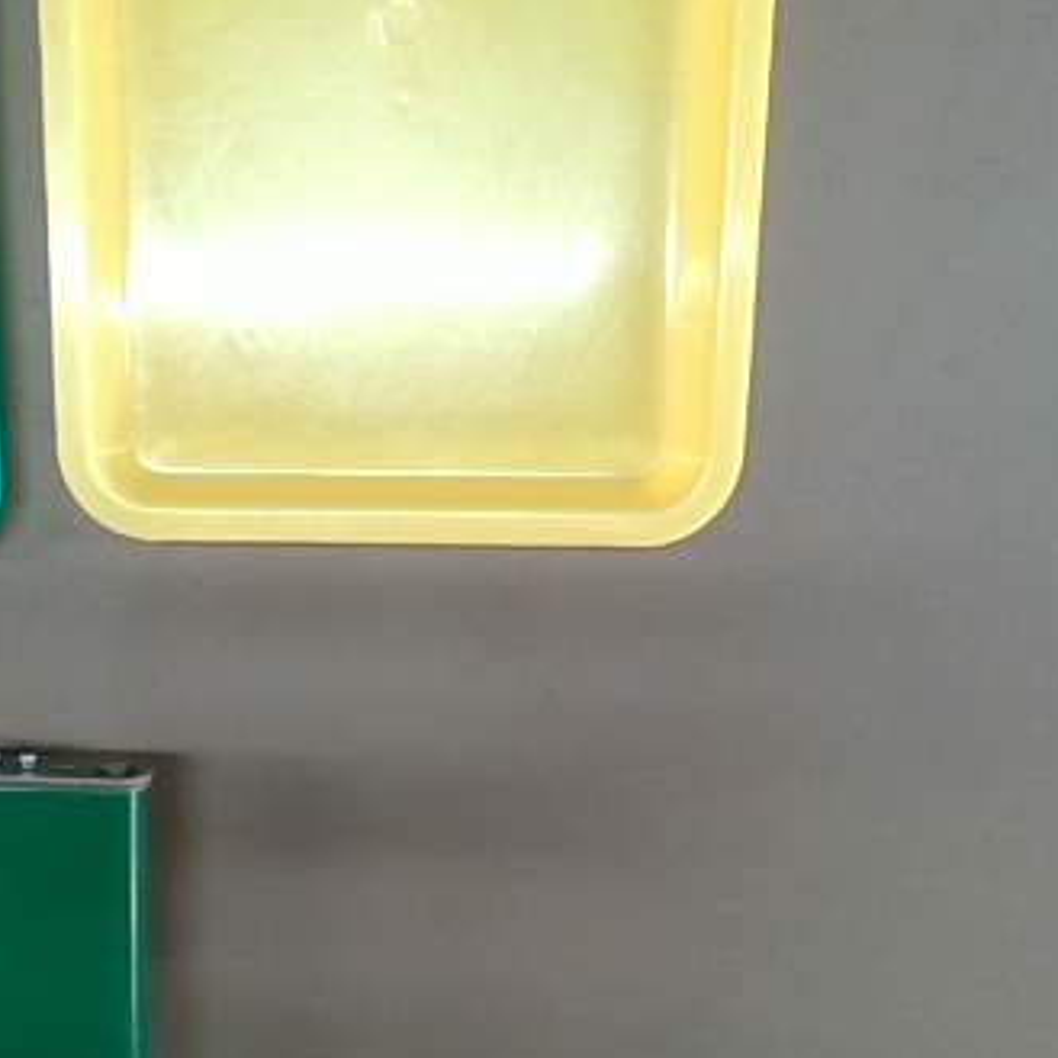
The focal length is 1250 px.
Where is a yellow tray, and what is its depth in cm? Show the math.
Position in the image: (410, 155)
Edge pixels: (49, 218), (757, 218)
Size in the image = 757 - 49 = 708 px
Physical size ≈ 26.5 cm
Distance from the camera = focal length × physical size / size in the image = 1250 × 26.5 / 708 = 46.8 cm
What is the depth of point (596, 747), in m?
0.525
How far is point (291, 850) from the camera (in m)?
0.535
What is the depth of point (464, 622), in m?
0.515
